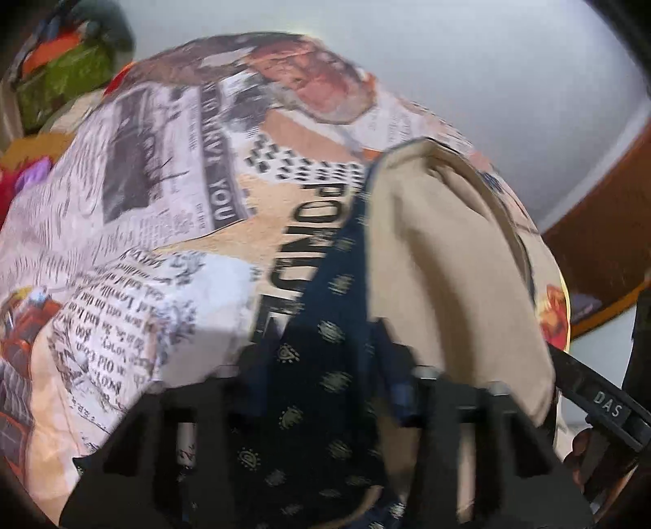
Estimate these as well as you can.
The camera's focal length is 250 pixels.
Is the surface at (433, 135) or the printed sheet located at (163, 195) the nearer one?
=> printed sheet located at (163, 195)
Estimate depth: the surface at (225, 171). I need it in millimeters. Number only.
=> 206
Give me the range from the camera to the surface at (384, 265). I need it in millimeters. Number only.
=> 125
Relative to the camera, is the surface at (269, 233) farther off than the surface at (316, 379)? True or false?
=> true
Please report the distance between the lens and the surface at (427, 345). I need it in millimeters. Number only.
=> 108
i need the depth for the surface at (383, 298)
I need it in millimeters. Number only.
=> 116
